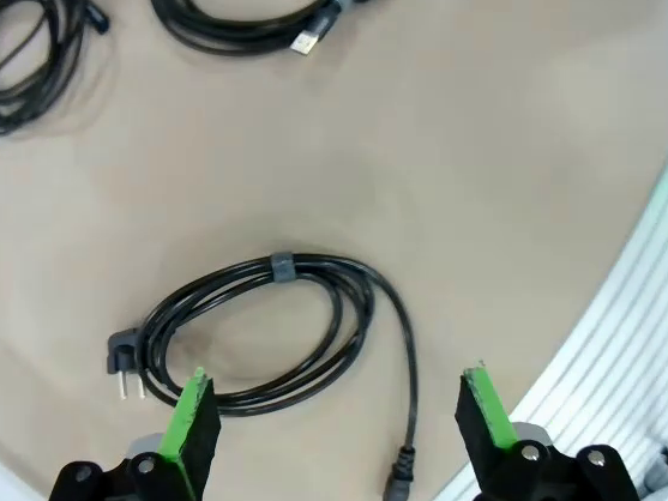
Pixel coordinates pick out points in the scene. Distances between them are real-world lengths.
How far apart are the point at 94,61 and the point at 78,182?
8.9cm

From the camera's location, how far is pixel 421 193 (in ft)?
0.903

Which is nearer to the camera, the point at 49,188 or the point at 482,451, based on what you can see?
the point at 482,451

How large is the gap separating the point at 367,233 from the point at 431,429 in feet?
0.509

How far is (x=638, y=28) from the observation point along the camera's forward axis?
25.2 cm

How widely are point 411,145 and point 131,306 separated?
0.223 meters

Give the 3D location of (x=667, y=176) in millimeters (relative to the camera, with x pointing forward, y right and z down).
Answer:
(413, 402, -94)

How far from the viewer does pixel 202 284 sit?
26.2cm

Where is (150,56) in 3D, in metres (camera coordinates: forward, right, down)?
(0.262, -0.126, -0.134)

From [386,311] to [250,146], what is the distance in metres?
0.140

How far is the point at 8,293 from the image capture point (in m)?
0.289

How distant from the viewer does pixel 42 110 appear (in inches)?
10.13

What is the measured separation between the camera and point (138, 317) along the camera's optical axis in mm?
290

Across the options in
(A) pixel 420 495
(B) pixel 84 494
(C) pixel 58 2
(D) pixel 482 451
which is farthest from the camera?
(A) pixel 420 495

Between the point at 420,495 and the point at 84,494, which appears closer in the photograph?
the point at 84,494

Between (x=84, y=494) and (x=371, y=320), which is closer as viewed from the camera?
(x=84, y=494)

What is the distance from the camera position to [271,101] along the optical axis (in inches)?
10.51

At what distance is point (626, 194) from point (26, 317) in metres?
0.479

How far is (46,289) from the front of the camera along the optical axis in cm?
28.8

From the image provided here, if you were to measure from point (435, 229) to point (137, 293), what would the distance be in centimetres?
21.0

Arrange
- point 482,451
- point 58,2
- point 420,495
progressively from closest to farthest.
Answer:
point 482,451
point 58,2
point 420,495

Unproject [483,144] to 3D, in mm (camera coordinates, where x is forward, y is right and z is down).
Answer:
(270, 98, -70)

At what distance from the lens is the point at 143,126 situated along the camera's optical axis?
0.883 feet
